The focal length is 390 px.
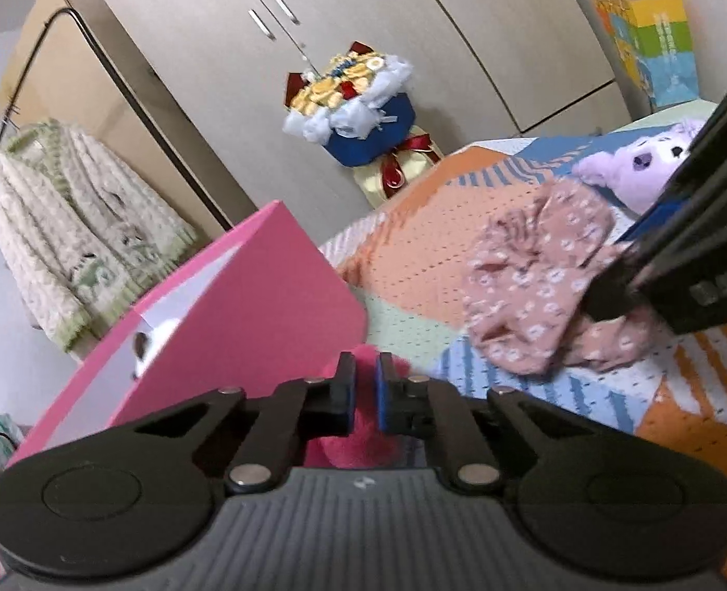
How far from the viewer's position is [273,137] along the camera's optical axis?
3.003 feet

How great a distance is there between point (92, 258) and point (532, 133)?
3.903 ft

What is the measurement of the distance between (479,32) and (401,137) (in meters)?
0.392

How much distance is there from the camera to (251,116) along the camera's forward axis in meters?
0.888

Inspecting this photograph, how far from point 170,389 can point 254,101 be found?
0.935 metres

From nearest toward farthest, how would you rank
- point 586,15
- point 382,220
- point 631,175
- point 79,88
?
point 631,175, point 382,220, point 586,15, point 79,88

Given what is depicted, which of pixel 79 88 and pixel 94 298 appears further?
pixel 79 88

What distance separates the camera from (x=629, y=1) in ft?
1.194

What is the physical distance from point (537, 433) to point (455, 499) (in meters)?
0.030

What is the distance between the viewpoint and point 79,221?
83.3cm

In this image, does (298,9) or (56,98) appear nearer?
(298,9)

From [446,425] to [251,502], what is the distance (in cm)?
4.7

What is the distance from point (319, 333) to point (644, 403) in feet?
0.563

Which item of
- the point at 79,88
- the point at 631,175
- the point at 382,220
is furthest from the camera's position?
the point at 79,88

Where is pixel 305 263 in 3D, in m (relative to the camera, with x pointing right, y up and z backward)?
(-0.037, 0.020, -0.246)

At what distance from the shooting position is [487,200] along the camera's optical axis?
0.892 ft

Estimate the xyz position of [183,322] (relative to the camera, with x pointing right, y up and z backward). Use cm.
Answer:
(-6.9, -1.1, -13.9)

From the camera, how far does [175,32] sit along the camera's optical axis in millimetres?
762

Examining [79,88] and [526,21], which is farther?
[79,88]

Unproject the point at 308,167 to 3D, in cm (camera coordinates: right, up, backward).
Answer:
(-14.1, 32.7, -95.3)

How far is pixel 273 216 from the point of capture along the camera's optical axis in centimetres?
23.4

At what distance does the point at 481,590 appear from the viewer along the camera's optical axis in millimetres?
36

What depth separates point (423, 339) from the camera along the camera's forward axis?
0.236 meters
